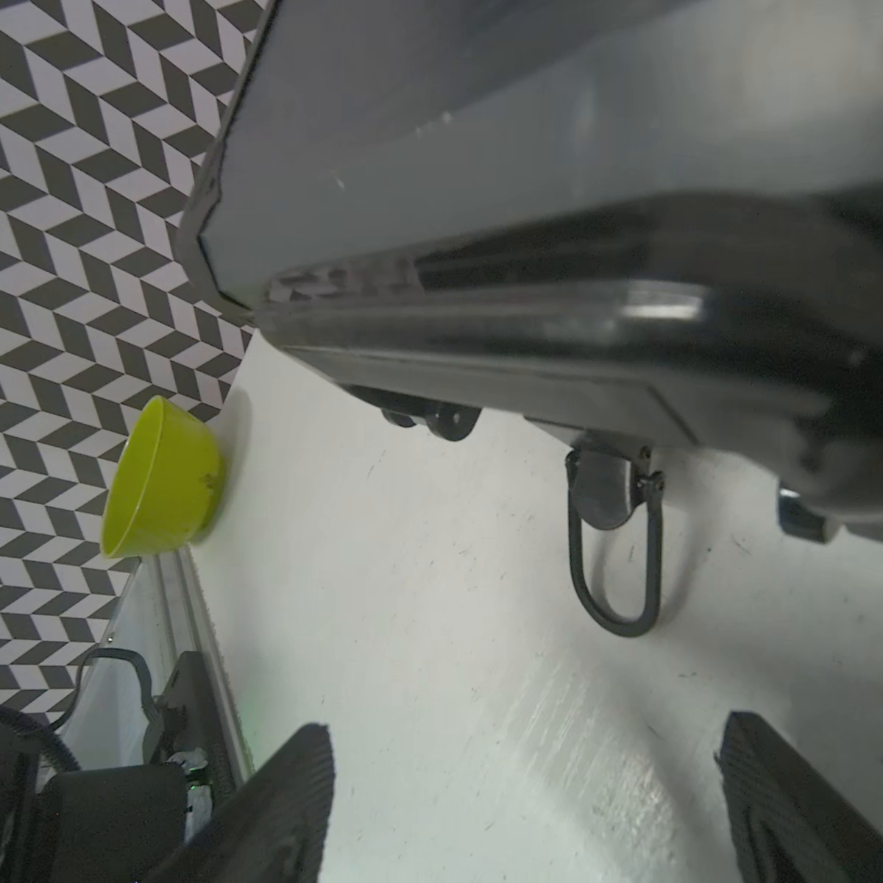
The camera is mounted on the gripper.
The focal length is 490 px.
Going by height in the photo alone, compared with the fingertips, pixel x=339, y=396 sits higher.
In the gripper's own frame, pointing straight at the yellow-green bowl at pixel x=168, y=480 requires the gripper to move down.
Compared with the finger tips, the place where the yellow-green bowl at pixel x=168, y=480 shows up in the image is higher.
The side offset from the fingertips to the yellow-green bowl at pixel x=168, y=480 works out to 21.5 cm to the left.
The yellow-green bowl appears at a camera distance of 33.7 cm.
